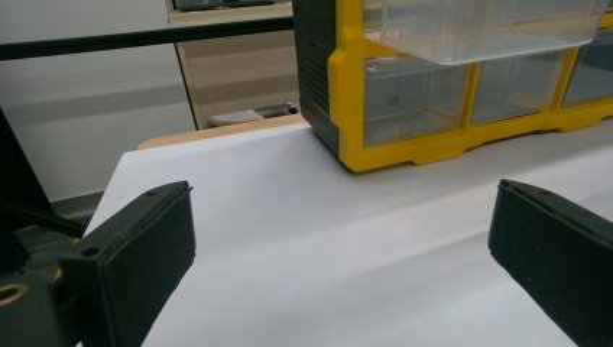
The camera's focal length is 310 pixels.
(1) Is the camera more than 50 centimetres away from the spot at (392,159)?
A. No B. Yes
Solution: A
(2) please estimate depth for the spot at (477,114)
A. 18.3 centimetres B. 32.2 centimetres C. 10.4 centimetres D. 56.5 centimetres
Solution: B
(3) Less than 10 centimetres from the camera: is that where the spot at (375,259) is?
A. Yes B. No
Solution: B
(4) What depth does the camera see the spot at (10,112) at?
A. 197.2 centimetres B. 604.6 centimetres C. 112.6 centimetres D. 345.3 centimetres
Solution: C
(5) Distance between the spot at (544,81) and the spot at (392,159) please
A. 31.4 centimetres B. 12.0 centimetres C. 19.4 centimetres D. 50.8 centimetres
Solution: C
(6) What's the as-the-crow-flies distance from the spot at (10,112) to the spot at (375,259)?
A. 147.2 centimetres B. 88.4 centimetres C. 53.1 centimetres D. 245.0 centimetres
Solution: A
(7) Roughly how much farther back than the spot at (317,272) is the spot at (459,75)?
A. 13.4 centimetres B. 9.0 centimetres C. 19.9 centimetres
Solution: B
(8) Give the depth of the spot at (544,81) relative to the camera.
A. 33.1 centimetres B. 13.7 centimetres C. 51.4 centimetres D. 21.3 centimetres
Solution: A
